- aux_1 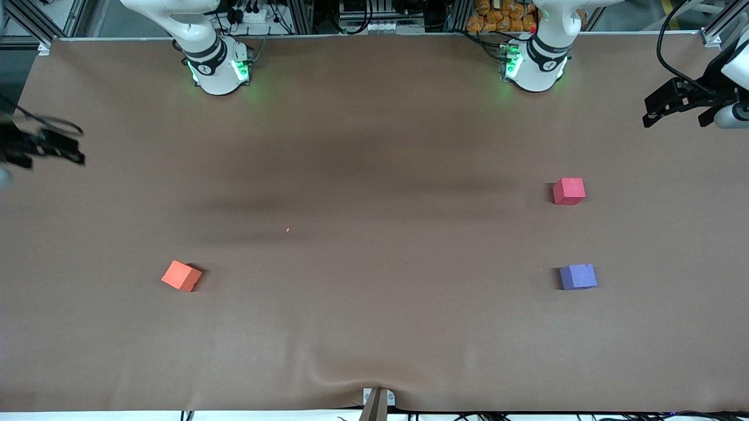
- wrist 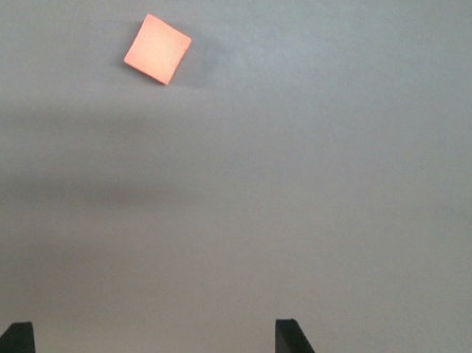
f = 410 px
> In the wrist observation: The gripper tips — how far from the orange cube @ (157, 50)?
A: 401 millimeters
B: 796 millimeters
A
